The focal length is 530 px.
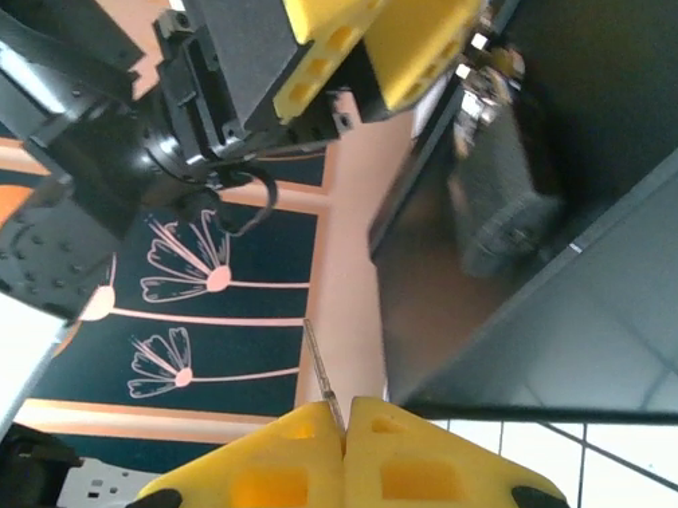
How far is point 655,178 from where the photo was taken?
9.1 cm

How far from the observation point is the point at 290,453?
0.073 meters

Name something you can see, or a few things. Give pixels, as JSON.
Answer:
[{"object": "key", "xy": [321, 371]}]

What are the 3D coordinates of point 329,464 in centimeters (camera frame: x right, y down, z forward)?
(-0.1, 2.7, 7.0)

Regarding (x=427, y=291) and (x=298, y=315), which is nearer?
(x=427, y=291)

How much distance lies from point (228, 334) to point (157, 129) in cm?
56.5

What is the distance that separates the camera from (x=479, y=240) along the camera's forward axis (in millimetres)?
120

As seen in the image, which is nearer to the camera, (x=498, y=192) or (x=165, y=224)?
(x=498, y=192)

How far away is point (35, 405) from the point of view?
716 mm

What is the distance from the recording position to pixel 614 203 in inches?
3.89

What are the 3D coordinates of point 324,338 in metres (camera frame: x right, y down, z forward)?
(-0.022, 0.126, 0.800)

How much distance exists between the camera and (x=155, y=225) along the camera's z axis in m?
0.753

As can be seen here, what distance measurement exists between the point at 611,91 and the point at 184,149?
0.482ft

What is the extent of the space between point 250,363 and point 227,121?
2.076 ft

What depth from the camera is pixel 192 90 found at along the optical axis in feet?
0.616

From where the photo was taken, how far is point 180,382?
757 millimetres

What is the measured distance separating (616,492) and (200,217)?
611 mm

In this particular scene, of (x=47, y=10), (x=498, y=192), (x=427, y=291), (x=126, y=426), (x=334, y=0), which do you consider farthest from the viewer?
(x=126, y=426)
